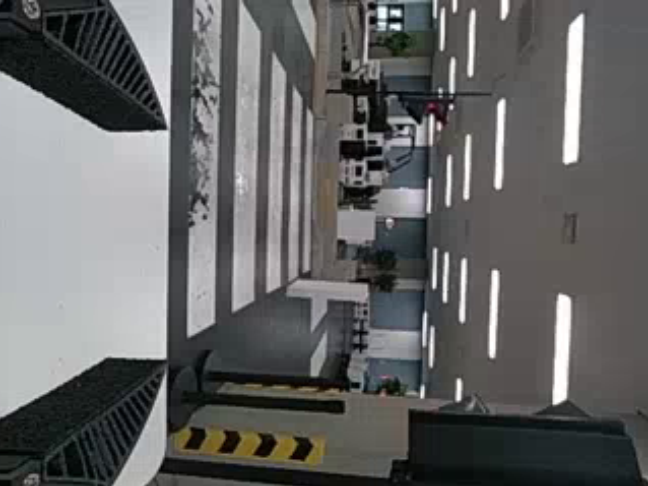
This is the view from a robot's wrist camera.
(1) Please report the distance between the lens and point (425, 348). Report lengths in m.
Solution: 12.53
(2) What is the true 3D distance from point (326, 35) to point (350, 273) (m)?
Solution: 4.59
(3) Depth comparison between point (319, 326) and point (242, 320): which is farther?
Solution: point (319, 326)
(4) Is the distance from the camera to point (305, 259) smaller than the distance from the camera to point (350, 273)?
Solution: yes
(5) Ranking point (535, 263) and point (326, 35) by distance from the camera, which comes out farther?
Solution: point (326, 35)
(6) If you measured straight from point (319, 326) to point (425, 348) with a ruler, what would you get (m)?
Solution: 5.81
